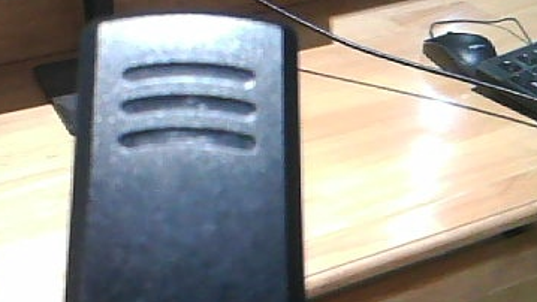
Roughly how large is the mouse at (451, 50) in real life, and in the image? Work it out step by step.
True size ≈ 8.5 cm
Opposite edges: (423, 45), (488, 58)
Size in pixels = √((488 - 423)² + (58 - 45)²) = 66 px
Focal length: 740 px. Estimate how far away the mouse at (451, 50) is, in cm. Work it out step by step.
Depth = focal length × true size / size in pixels = 740 × 8.5 / 66 = 95.3 cm
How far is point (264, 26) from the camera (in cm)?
11.3
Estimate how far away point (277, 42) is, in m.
0.112
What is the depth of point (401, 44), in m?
0.957
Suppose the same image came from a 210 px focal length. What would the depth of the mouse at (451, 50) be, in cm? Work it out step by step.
Depth = focal length × true size / size in pixels = 210 × 8.5 / 66 = 27.0 cm
